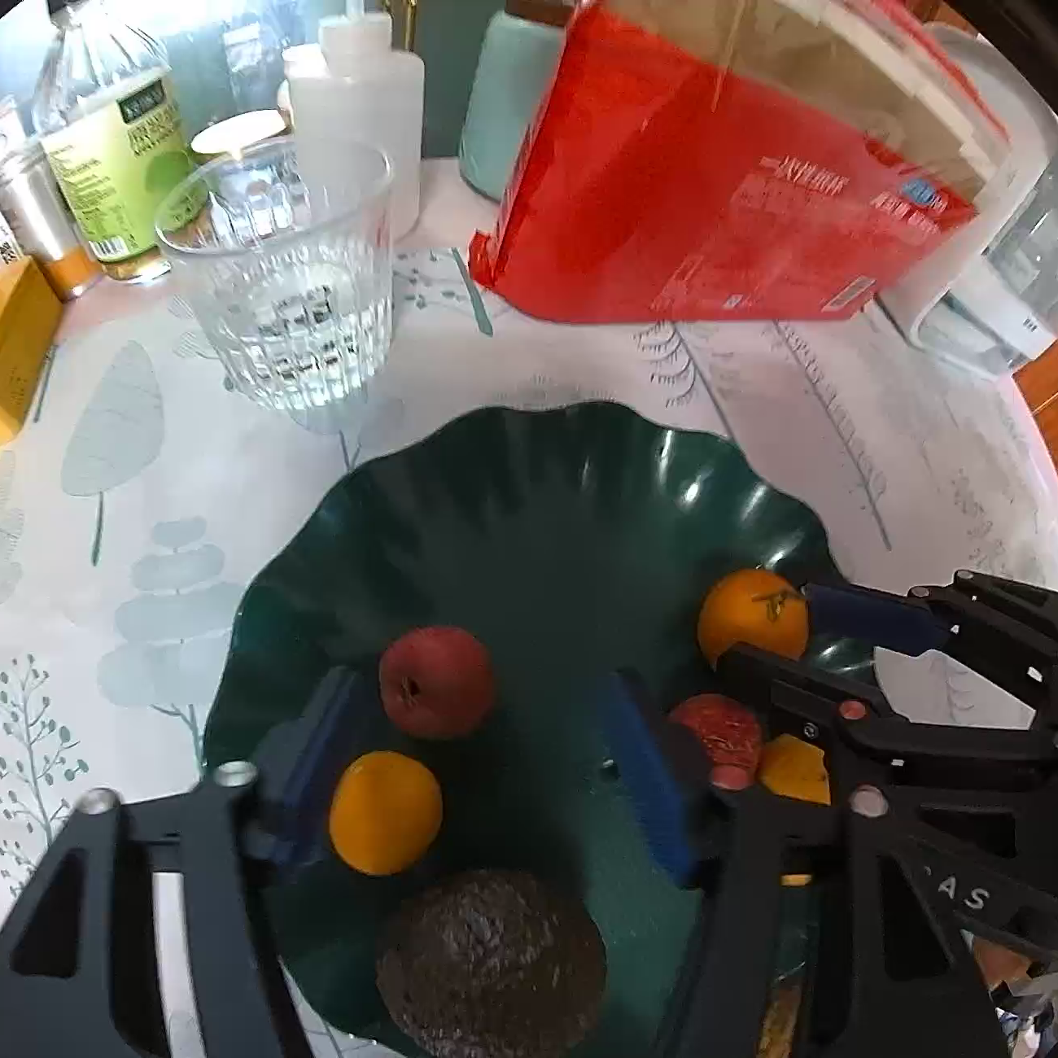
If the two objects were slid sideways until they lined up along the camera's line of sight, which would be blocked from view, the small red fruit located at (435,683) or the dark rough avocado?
the small red fruit
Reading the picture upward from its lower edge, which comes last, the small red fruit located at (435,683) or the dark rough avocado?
the small red fruit
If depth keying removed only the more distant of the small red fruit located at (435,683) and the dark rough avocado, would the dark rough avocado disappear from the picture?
no
